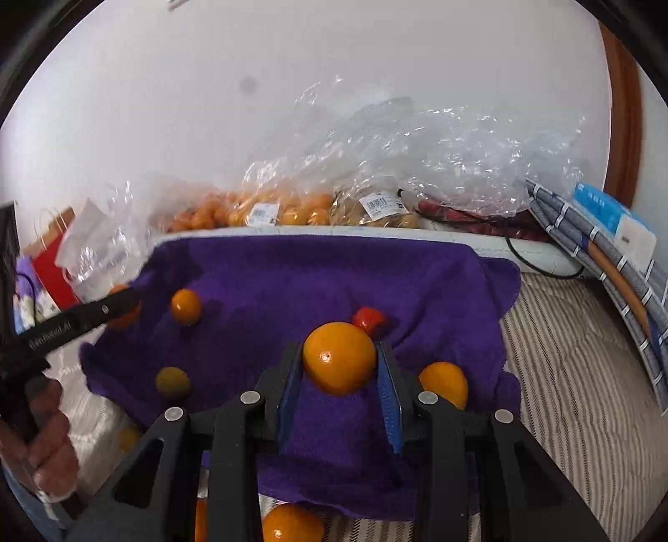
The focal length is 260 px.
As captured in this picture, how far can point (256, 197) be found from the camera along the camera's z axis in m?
0.358

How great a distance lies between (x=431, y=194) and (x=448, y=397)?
221mm

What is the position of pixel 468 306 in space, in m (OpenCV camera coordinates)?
(0.097, 0.017, 0.175)

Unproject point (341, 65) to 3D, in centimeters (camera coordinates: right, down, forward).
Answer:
(0.4, -31.7, 27.3)

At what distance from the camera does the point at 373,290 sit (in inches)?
8.65

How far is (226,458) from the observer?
0.157ft

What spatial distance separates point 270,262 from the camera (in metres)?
0.262

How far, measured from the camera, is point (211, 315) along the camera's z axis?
22.0 cm

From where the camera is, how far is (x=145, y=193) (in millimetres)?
264

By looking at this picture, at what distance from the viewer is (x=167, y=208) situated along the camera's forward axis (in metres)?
0.307

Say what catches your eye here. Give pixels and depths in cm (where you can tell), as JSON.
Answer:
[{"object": "white box", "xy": [480, 244], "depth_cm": 22.5}, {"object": "red tomato", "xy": [369, 320], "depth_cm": 17.5}, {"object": "orange", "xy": [443, 384], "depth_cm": 12.0}, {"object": "greenish fruit", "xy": [172, 381], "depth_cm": 14.6}, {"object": "blue box", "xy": [605, 216]}]

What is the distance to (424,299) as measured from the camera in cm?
19.8

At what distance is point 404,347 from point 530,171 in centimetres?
31.0

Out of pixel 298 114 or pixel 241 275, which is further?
pixel 298 114

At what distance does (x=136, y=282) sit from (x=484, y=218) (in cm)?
40.0

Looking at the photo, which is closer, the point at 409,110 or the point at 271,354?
the point at 271,354

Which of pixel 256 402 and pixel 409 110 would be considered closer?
pixel 256 402
